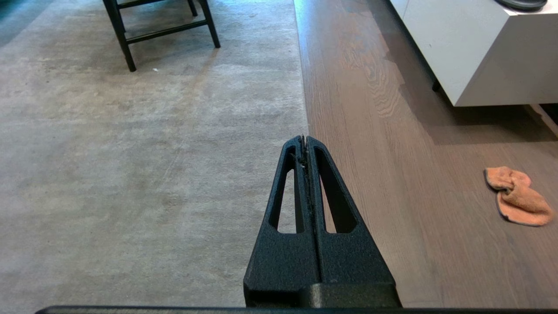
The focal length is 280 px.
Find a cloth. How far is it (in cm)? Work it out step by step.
Pixel: (516, 197)
Edges: (498, 167), (535, 226)
Size in pixels = √((535 − 498)² + (226 − 167)²) = 70 px
Physical size ≈ 19.6 cm
Distance = focal length × physical size / size in pixels = 280 × 19.6 / 70 = 78.4 cm
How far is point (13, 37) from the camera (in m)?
1.468
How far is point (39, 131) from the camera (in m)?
1.040
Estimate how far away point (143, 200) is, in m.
0.853
